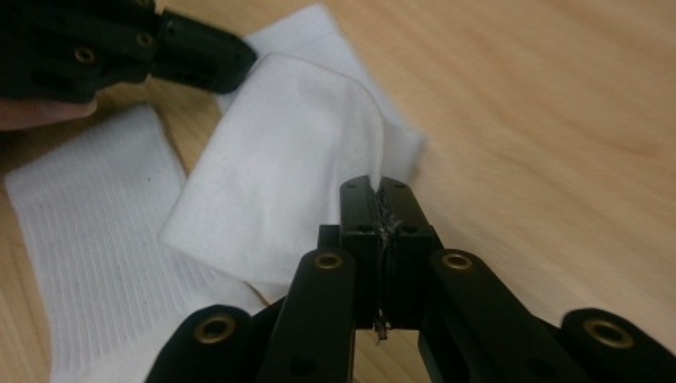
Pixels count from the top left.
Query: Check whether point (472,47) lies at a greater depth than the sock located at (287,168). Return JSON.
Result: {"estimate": true}
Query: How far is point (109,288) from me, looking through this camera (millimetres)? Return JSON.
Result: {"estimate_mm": 138}
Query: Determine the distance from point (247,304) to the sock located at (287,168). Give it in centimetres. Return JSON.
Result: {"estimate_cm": 4.8}
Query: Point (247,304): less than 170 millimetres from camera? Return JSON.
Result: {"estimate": true}
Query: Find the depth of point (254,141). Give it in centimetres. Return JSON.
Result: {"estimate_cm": 12.6}
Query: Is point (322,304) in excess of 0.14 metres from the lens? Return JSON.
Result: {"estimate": false}
